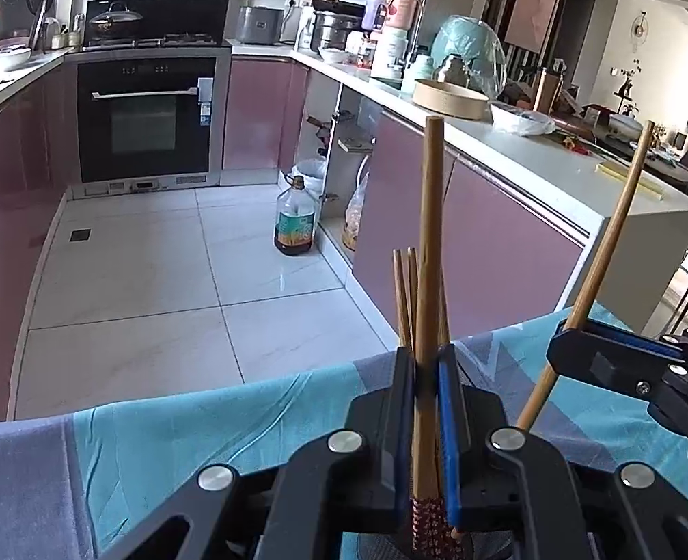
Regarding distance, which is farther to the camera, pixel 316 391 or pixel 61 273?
pixel 61 273

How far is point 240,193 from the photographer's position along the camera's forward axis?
2.253 meters

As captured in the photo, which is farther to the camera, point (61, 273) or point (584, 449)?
point (61, 273)

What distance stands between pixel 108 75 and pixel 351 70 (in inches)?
48.77

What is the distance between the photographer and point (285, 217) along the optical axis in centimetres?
173.7

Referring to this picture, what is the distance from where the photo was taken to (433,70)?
4.364ft

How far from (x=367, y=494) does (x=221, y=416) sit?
0.272 metres

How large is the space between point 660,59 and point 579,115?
2961 millimetres

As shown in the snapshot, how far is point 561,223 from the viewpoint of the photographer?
0.680 meters

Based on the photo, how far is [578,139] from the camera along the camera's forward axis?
1.079 meters

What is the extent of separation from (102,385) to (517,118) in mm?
1413

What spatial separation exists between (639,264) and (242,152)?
2.020 metres

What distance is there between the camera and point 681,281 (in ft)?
7.352

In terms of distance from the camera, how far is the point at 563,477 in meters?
0.061

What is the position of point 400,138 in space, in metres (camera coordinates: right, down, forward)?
(0.155, -0.409, 1.163)

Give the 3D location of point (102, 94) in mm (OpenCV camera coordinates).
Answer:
(-1252, -869, 1701)

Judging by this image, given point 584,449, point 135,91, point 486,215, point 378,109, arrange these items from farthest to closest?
point 135,91
point 378,109
point 486,215
point 584,449

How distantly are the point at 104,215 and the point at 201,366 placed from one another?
112.8 cm

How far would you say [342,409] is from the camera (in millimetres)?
339

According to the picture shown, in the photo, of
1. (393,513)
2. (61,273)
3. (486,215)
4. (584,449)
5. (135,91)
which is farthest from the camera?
(135,91)

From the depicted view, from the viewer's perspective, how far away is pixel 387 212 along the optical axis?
1.284 metres

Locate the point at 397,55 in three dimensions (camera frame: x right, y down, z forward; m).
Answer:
(0.186, -0.897, 1.509)

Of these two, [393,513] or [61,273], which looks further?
[61,273]
